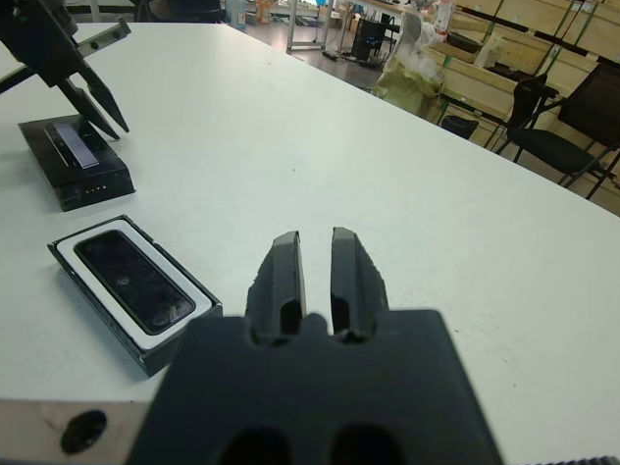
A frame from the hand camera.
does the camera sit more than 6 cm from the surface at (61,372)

yes

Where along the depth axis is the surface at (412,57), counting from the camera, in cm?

220.5 cm

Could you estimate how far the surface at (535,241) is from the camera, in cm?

33.0 cm

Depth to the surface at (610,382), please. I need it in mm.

203 mm

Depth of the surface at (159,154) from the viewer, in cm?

32.1 cm

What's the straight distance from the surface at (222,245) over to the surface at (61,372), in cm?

12.3 cm

